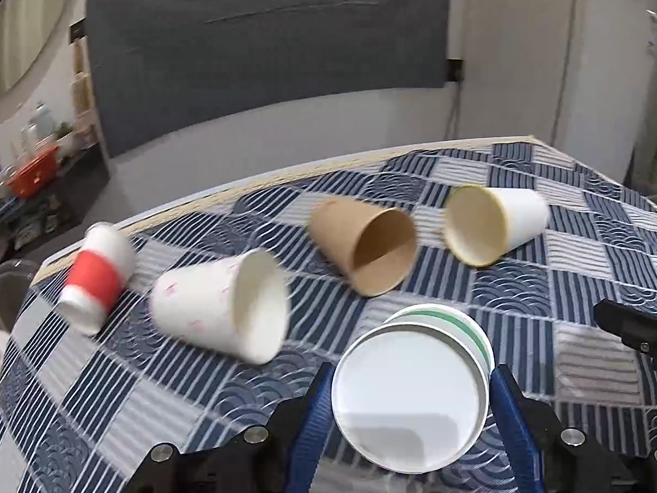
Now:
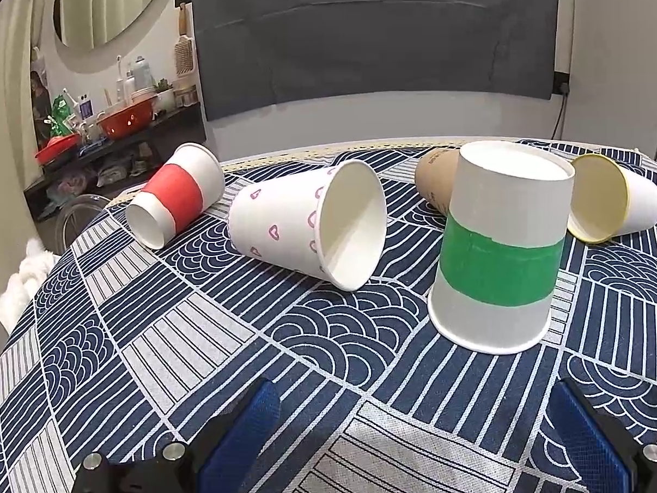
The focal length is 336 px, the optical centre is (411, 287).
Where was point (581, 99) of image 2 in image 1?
[476, 85]
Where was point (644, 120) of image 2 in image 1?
[540, 100]
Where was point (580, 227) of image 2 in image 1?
[465, 254]
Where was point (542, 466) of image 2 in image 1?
[448, 482]
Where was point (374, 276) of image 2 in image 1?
[285, 341]
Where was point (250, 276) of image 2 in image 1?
[182, 357]
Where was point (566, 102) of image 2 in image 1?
[461, 88]
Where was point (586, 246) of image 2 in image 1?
[473, 270]
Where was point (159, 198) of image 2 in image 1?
[85, 289]
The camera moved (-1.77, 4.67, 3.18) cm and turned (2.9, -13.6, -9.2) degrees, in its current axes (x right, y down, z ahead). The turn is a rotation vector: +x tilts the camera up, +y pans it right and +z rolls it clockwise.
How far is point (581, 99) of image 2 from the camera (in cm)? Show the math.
In image 1: (476, 85)
Lens distortion: too large to triangulate
Depth ≈ 91.1 cm
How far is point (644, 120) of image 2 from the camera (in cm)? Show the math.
In image 1: (540, 100)
Lens distortion: too large to triangulate
Depth ≈ 67.8 cm
